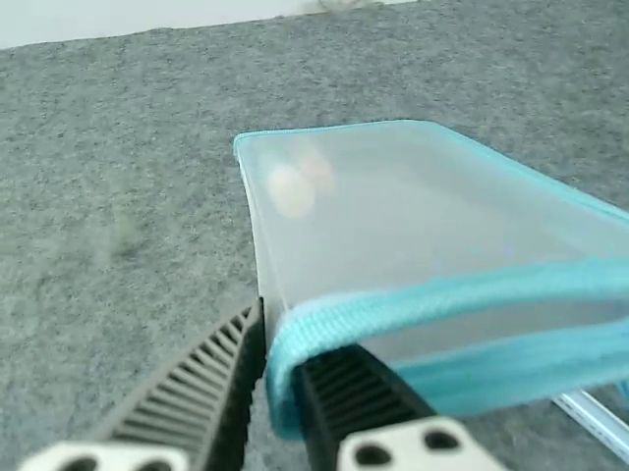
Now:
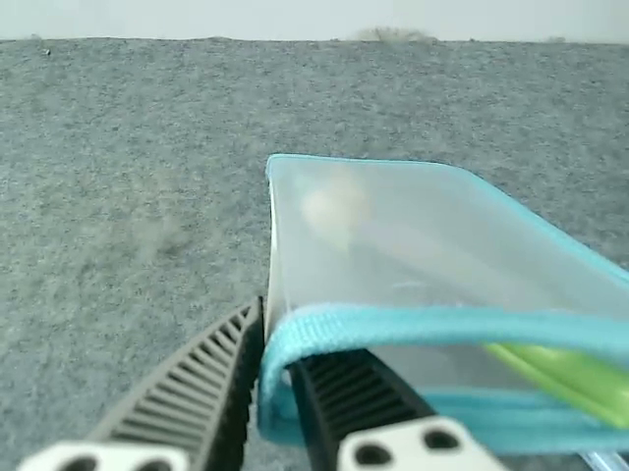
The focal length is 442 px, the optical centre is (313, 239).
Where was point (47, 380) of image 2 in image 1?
[12, 401]
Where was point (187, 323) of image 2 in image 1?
[151, 324]
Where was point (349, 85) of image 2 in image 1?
[298, 61]
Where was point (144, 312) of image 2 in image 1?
[107, 319]
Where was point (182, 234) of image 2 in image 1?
[138, 234]
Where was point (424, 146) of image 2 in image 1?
[379, 114]
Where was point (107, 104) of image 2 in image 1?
[50, 111]
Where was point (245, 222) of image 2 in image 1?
[202, 213]
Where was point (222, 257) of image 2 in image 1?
[182, 252]
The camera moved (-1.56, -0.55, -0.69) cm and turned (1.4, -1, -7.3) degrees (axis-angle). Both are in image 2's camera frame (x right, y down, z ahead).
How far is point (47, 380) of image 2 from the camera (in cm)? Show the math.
Match in image 1: (12, 401)
Lens distortion: small
Without the rotation = (12, 401) rotated by (-1.4, 1, 7.3) degrees = (2, 372)
Disparity in x = 2 − 47 = -45 px
Pixels from centre = 2 − 313 = -311 px
Depth = (focal length × move right − pixels from centre × move ahead) ÷ disparity = (442 × (-1.56) − (-311) × (-0.69)) ÷ (-45) = (-689.52 − 214.59) ÷ (-45) = -904.11 ÷ (-45) = 20.1 cm
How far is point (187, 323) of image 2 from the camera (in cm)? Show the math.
Match in image 1: (151, 324)
Lens distortion: small
Without the rotation = (151, 324) rotated by (-1.4, 1, 7.3) degrees = (149, 314)
Disparity in x = 149 − 187 = -38 px
Pixels from centre = 149 − 313 = -164 px
Depth = (focal length × move right − pixels from centre × move ahead) ÷ disparity = (442 × (-1.56) − (-164) × (-0.69)) ÷ (-38) = (-689.52 − 113.16) ÷ (-38) = -802.68 ÷ (-38) = 21.1 cm
